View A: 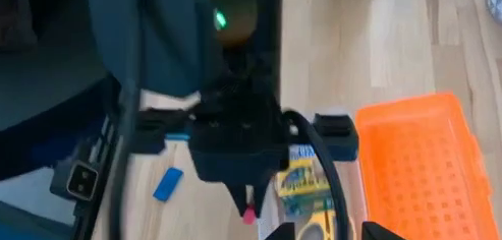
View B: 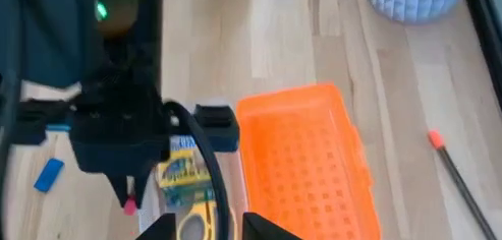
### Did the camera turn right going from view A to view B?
yes

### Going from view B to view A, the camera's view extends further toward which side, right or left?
left

